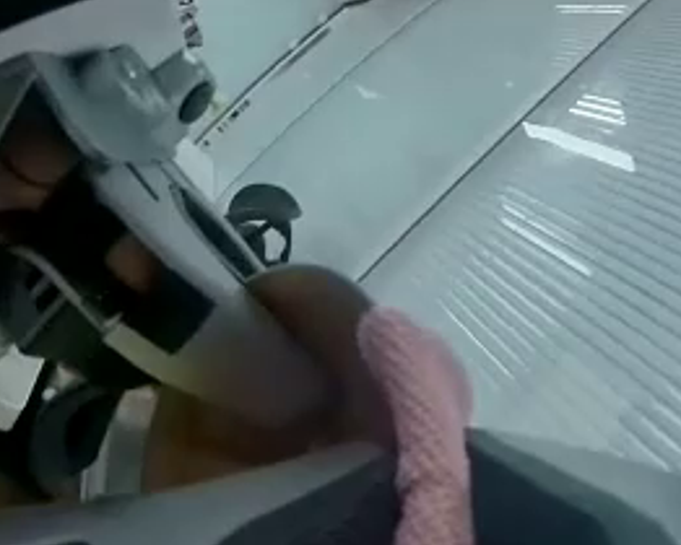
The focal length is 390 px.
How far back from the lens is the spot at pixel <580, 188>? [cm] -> Approx. 48.5 cm
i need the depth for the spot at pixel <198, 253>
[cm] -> Approx. 11.0 cm
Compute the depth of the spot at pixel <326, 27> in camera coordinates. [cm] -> Approx. 273.8 cm
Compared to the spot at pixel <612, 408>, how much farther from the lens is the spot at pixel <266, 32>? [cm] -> Approx. 265.8 cm
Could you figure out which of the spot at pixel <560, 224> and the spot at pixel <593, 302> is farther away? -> The spot at pixel <560, 224>
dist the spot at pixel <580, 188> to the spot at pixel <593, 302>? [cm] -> Approx. 19.1 cm
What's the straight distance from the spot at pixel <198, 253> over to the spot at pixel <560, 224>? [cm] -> Approx. 50.7 cm
